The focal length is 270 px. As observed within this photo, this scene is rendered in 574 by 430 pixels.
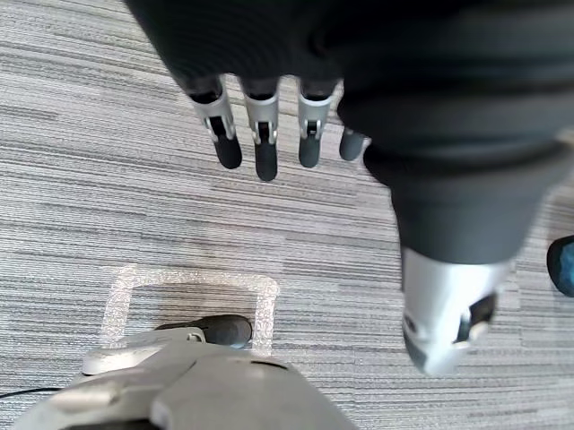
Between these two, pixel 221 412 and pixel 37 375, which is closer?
pixel 221 412

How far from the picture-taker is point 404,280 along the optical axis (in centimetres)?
7.2

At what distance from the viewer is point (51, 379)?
0.460 meters

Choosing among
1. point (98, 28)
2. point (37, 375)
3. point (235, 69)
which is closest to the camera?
point (235, 69)

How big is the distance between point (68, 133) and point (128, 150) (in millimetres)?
114

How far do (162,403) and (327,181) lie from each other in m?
0.574

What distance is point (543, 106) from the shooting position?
0.039 m

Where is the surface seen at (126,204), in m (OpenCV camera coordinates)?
(-0.339, -0.038, 0.536)

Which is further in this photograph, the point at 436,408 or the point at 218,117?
the point at 436,408

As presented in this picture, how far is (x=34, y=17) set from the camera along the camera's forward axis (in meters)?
0.556

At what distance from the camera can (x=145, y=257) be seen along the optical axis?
527 millimetres

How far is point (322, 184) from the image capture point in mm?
644

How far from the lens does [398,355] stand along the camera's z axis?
0.606 meters

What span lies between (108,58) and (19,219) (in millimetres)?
375

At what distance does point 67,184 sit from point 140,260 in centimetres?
20.1

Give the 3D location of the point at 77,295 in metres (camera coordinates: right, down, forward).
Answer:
(-0.401, 0.130, 0.491)

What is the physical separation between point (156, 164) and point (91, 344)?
1.175 feet

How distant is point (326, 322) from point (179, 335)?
0.319m

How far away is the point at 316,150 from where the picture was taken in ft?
0.678

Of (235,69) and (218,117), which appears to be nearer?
(235,69)

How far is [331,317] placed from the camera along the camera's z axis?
58.9 centimetres

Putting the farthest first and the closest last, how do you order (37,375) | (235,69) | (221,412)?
(37,375) → (221,412) → (235,69)

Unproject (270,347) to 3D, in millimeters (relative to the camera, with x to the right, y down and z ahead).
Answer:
(-54, 251, 549)
